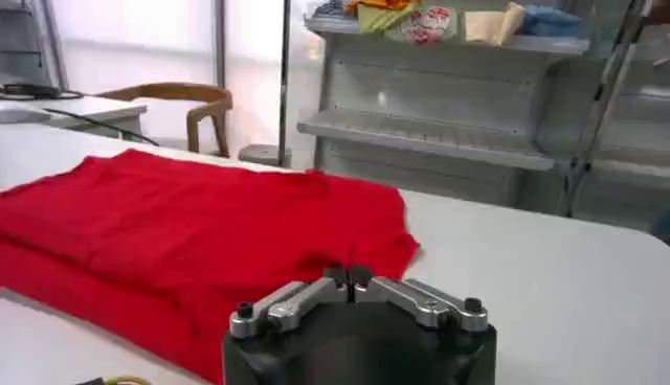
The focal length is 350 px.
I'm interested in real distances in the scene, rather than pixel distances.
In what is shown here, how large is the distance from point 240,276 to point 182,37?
2086 mm

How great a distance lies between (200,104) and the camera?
78.37 inches

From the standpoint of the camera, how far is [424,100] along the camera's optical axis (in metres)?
1.509

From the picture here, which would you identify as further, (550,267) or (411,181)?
(411,181)

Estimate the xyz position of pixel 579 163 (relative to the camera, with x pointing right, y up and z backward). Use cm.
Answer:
(70.7, 10.4, -101.0)

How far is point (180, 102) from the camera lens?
6.634 feet

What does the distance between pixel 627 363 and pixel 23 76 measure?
3231mm

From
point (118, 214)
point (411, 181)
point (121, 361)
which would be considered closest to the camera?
point (121, 361)

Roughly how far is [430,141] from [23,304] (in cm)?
115.1

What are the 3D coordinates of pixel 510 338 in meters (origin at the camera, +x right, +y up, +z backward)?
(0.140, -0.114, -0.282)

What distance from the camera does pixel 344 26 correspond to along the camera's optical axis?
3.819 ft

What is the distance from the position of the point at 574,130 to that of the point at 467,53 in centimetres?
52.4

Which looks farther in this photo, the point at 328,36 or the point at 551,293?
the point at 328,36

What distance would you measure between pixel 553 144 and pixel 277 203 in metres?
1.142

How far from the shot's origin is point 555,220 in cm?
51.5

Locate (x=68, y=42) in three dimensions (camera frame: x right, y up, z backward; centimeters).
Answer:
(-172.7, 100.0, -218.9)

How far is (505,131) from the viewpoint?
1.462 metres

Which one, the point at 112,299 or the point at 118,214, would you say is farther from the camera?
the point at 118,214

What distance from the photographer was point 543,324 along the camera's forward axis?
11.82 inches

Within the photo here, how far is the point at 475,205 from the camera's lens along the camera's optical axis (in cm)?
54.1

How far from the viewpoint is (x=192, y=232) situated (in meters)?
0.386

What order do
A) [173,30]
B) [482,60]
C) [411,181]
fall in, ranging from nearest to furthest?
[482,60], [411,181], [173,30]

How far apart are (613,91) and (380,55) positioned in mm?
865
